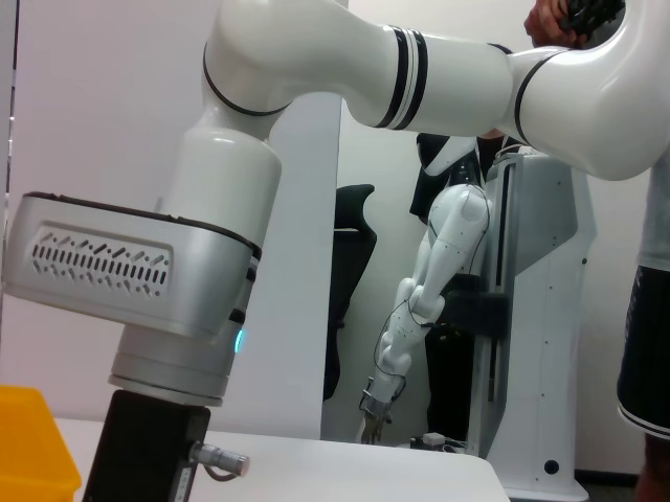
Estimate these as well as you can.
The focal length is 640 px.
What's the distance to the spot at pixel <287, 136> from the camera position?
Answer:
0.78 metres.
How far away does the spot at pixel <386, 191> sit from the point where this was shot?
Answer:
2.50 metres.
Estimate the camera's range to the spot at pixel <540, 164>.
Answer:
1.92 metres.
